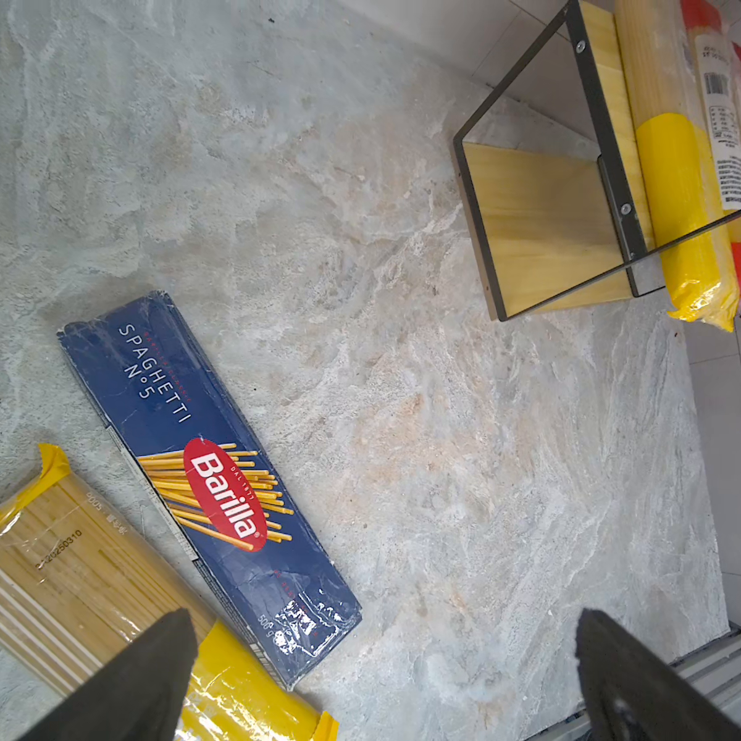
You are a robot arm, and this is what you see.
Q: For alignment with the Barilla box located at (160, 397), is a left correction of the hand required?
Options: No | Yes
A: Yes
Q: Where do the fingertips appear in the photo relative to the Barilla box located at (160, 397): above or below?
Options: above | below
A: below
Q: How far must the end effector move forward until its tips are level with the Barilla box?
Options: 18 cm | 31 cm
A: 18 cm
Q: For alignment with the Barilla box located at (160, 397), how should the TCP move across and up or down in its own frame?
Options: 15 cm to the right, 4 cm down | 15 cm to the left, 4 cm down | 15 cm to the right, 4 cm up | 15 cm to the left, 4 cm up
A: 15 cm to the left, 4 cm down
